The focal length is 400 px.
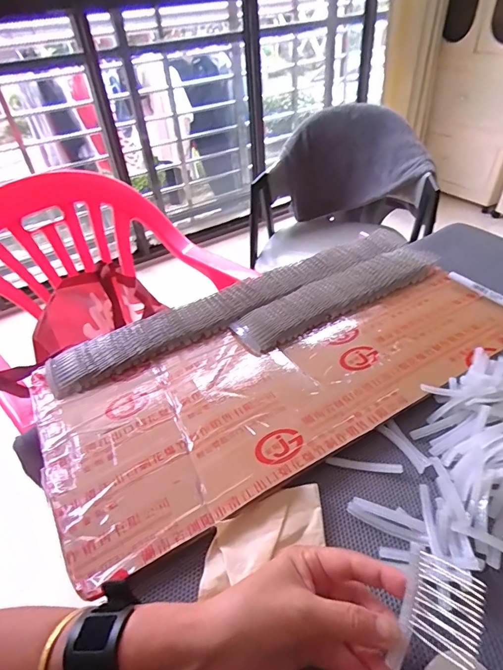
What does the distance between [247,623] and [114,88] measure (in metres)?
2.264

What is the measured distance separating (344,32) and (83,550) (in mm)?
2623

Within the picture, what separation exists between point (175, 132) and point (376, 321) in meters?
1.910

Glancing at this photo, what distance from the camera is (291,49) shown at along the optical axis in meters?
2.122

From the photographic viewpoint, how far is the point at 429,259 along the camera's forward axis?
58.1 centimetres

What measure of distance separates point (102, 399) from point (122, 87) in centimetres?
197.8

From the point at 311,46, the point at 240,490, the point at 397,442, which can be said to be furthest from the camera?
the point at 311,46

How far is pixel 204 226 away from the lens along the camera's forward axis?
237.0 centimetres

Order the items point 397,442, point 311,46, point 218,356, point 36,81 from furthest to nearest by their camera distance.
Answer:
point 311,46
point 36,81
point 218,356
point 397,442

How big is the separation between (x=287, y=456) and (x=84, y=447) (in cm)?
19.9

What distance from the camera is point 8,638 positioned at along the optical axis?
0.262m

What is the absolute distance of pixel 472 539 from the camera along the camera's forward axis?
0.987 ft

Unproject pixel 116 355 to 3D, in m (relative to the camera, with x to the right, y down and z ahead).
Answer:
(-0.161, 0.024, 0.469)

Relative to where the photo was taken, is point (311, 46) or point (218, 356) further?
point (311, 46)

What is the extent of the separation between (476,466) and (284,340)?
0.770ft

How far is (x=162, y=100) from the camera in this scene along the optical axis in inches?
73.72

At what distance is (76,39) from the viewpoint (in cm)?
171.1

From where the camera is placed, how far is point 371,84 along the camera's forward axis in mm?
2398

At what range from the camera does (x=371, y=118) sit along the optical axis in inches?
48.87

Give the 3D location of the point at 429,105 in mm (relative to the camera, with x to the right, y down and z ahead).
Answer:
(1005, -1298, 2230)

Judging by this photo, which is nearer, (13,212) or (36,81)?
(13,212)

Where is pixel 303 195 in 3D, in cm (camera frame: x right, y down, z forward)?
(19.0, -51.4, 145.3)

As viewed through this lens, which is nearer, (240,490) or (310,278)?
(240,490)
